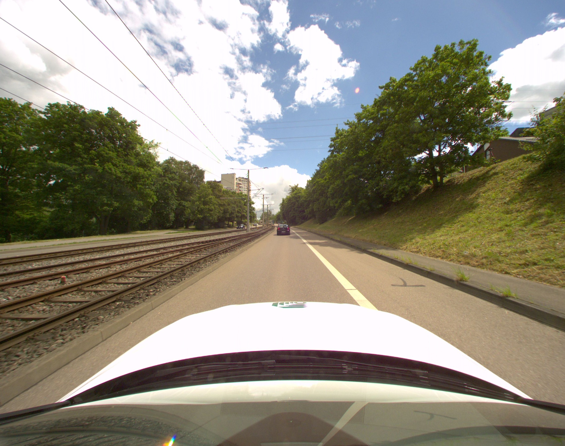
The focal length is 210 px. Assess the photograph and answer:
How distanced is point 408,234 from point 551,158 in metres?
5.99

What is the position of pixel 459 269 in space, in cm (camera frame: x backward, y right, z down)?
(-577, 472, 128)

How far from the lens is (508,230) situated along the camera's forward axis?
22.8 feet

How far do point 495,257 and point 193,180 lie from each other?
56447 millimetres

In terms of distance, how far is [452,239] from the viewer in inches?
327

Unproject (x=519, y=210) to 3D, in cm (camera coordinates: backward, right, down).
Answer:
(-811, 894, -41)

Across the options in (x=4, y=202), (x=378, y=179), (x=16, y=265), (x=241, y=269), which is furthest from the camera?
(x=4, y=202)

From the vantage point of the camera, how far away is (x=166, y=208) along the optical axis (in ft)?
138

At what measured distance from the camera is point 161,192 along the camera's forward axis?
132ft

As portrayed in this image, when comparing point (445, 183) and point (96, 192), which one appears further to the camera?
point (96, 192)

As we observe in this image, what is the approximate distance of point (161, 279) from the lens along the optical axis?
5.94 meters

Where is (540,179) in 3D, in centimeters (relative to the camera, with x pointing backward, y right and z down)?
(-945, 1138, -189)

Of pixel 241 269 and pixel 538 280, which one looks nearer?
pixel 538 280

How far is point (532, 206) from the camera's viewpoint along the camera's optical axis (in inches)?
308

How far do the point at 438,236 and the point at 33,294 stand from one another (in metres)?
13.4

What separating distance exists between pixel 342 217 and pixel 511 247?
30.3 metres

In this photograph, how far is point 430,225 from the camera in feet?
38.0

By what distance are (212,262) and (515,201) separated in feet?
41.5

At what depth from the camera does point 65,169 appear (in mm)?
24610

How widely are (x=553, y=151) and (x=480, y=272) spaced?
8.97 metres

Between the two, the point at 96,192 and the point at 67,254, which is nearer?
the point at 67,254

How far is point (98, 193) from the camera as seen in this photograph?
1055 inches

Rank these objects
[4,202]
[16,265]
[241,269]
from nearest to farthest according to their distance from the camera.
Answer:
[241,269] < [16,265] < [4,202]
